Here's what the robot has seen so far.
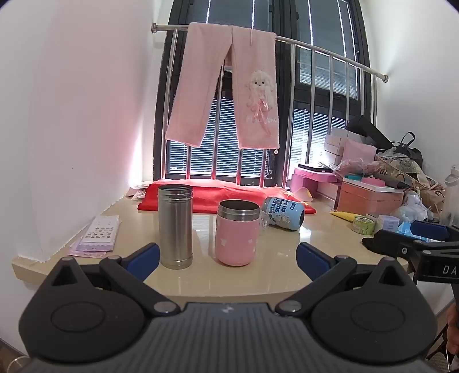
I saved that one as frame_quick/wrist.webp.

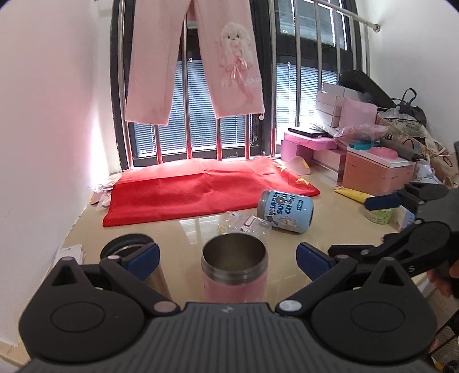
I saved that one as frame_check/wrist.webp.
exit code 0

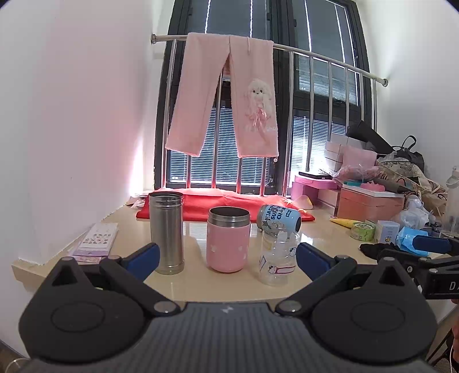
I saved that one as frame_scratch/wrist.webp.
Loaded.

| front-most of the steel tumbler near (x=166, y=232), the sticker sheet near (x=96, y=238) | the steel tumbler |
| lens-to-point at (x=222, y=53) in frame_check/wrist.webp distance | 68.4 centimetres |
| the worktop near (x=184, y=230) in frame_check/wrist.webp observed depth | 49.0 centimetres |
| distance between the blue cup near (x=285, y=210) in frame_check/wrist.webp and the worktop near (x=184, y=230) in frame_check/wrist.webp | 23.7 centimetres |
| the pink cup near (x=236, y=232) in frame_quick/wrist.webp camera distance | 36.8 centimetres |
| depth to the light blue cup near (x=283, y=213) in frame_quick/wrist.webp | 57.5 centimetres |
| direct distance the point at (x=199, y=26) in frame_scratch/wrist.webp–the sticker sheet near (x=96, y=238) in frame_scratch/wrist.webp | 132.6 centimetres |
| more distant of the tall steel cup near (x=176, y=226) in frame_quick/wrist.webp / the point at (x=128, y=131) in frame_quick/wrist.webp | the point at (x=128, y=131) in frame_quick/wrist.webp |
